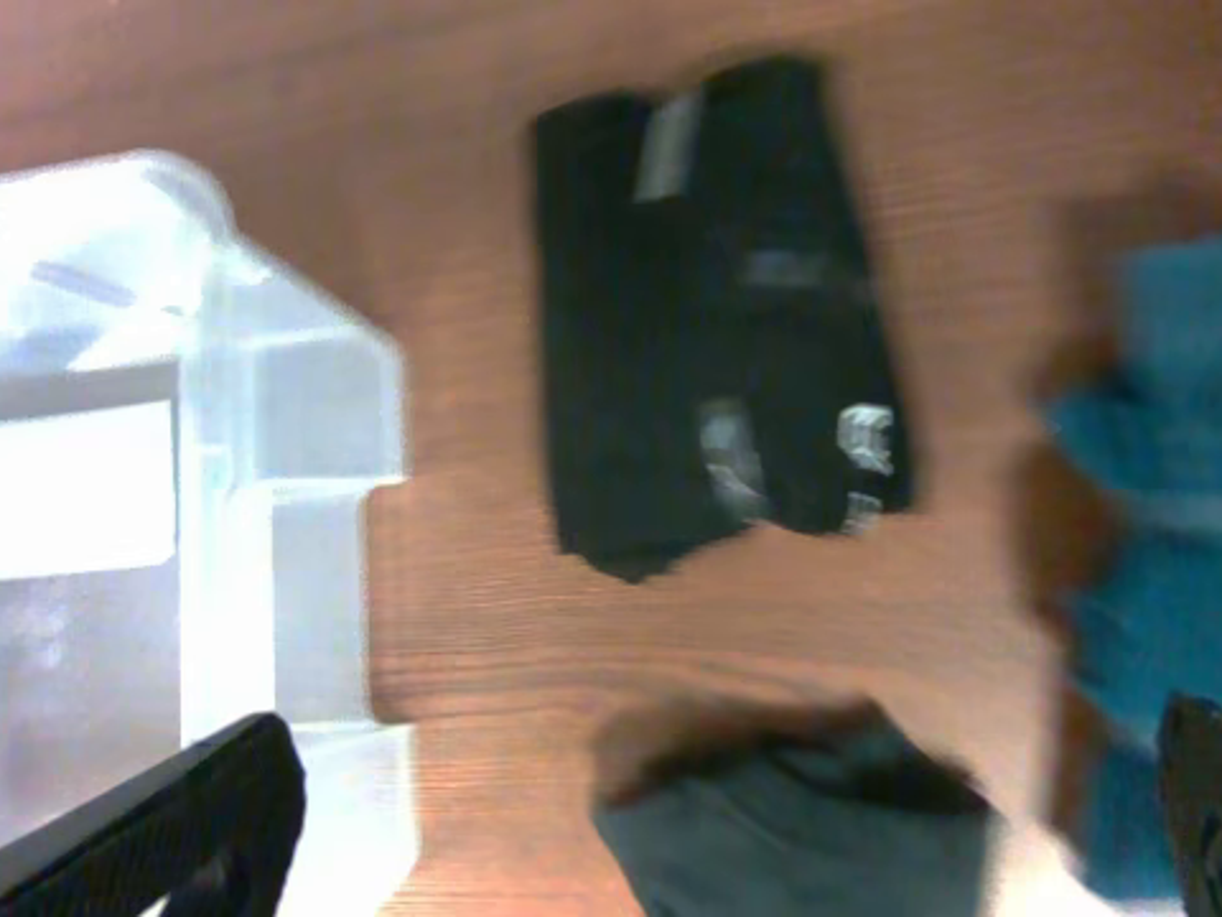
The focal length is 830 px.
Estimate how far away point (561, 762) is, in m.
0.339
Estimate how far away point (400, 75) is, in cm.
39.0
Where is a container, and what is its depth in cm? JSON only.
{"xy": [148, 434], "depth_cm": 38.4}
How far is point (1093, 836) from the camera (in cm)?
29.4
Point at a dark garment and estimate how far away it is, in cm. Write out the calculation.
Location: (798, 829)
Opposite edges: (594, 818), (991, 818)
Span in pixels = 991 - 594 = 397 px
Physical span ≈ 14.6 cm
Distance = focal length × physical span / span in pixels = 830 × 14.6 / 397 = 30.5 cm
